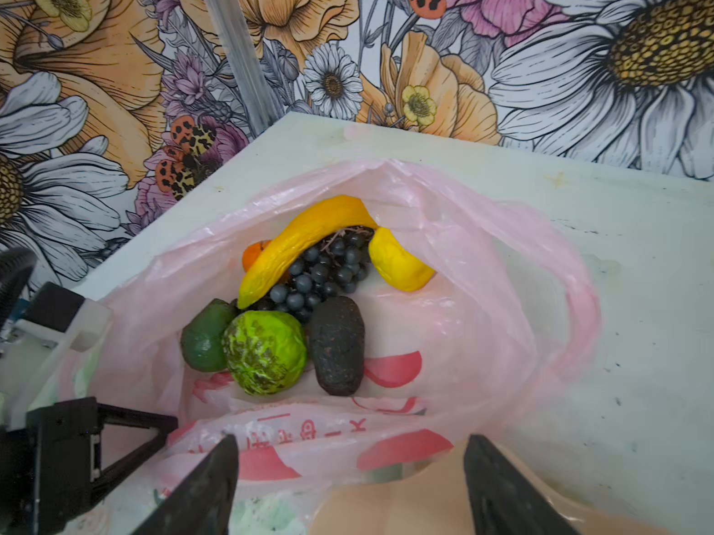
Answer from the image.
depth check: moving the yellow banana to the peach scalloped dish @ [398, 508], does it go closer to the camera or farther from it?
closer
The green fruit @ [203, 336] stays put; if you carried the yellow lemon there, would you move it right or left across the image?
left
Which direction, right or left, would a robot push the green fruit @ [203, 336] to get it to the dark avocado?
right
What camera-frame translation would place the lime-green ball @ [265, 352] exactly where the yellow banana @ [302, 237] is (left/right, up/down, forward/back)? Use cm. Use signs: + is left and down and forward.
(-2.3, -9.5, +5.0)
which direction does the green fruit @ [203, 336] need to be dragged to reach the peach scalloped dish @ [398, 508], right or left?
right
